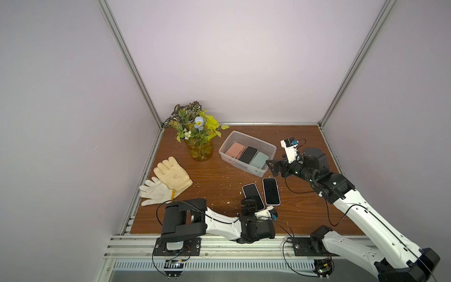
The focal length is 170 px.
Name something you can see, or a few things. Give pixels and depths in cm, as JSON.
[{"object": "pink cased phone", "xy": [235, 150], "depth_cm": 106.6}, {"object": "clear plastic storage box", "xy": [251, 155], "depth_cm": 104.8}, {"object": "black phone in box", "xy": [247, 156], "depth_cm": 104.6}, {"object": "white phone black screen", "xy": [270, 186], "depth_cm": 91.8}, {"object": "artificial green leafy plant", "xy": [195, 126], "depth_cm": 87.1}]
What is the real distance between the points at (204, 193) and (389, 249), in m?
0.729
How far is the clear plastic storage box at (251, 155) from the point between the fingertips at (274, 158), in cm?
32.5
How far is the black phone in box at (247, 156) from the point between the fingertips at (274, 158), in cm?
32.9
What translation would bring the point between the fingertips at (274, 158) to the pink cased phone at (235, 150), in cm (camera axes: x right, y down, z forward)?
-15.7, -0.8, 33.6
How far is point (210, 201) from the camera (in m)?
0.888
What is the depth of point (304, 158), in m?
0.542
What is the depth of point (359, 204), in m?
0.455
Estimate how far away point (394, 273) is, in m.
0.390
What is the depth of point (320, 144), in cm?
112.8
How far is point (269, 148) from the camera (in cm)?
99.5
